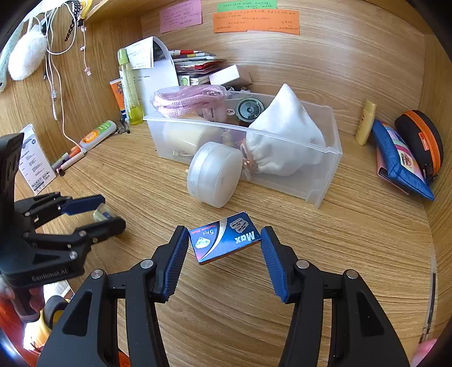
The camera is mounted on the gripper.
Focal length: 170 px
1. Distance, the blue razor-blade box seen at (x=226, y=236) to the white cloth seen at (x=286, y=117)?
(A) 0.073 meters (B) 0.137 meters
B
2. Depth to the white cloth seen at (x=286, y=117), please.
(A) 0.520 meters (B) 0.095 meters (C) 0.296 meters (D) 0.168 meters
D
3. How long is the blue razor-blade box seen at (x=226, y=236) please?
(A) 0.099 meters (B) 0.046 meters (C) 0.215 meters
B
